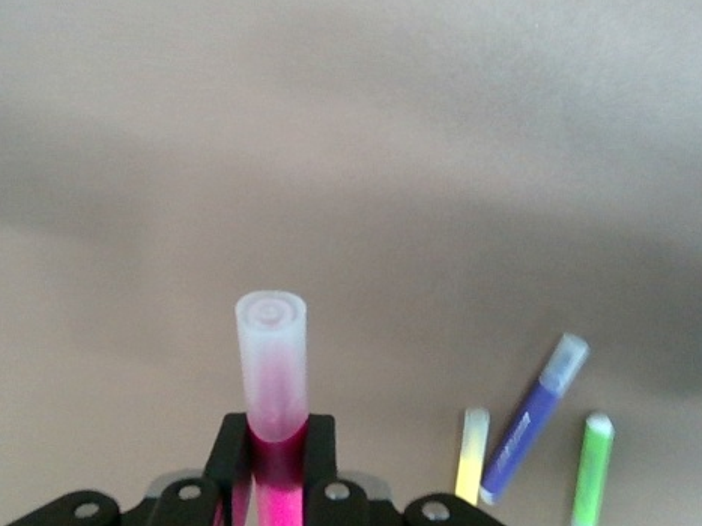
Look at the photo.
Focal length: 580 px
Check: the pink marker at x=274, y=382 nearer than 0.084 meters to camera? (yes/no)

No.

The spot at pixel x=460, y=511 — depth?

11.2 centimeters.

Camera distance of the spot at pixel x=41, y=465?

35.2 centimeters.

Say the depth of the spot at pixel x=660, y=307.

36.3 centimeters.

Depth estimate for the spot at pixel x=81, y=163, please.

27.1 centimeters.

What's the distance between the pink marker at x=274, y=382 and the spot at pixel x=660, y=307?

30.8 centimeters.

